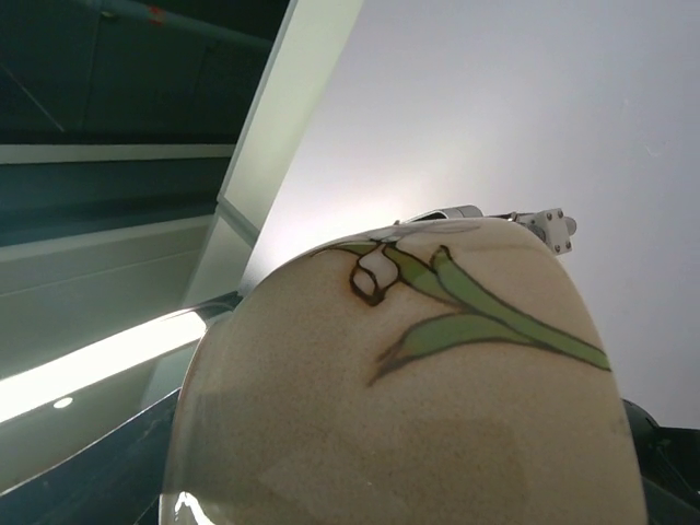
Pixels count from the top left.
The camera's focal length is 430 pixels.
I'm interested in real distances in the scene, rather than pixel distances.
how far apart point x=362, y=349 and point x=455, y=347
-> 0.6 in
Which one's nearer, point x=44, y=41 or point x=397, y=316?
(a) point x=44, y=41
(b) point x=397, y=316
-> (b) point x=397, y=316
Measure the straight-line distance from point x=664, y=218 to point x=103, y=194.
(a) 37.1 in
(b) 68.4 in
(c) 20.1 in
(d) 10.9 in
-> (b) 68.4 in
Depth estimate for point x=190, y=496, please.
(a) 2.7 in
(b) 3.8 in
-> (a) 2.7 in
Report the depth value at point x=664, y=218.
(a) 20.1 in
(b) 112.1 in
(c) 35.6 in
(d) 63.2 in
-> (a) 20.1 in
